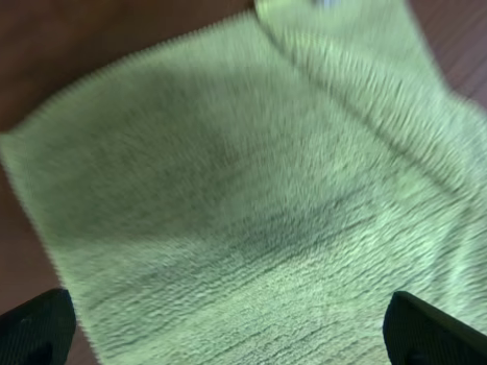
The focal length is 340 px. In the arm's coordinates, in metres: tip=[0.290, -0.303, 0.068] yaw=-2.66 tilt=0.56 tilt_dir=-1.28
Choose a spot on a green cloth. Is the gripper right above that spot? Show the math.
Green cloth: pixel (262, 177)
Spot straight below the gripper: (206, 269)
Error right in the image ~ 0.029 m
Error up in the image ~ 0.047 m
Image right, in the arm's axes = (cos(yaw), sin(yaw)) = (cos(-2.66), sin(-2.66)) = (-0.886, -0.463)
Image up, in the arm's axes = (-sin(yaw), cos(yaw)) = (0.463, -0.886)
Move = error right * image right + error up * image up = 0.029 * (-0.886, -0.463) + 0.047 * (0.463, -0.886) = (-0.004, -0.055) m
New position = tip + move = (0.290, -0.303) + (-0.004, -0.055) = (0.286, -0.358) m
Distance to move = sqrt((-0.004)**2 + (-0.055)**2) = 0.055 m
Lined up (within 0.02 m)? 0.055 >= 0.02, so no
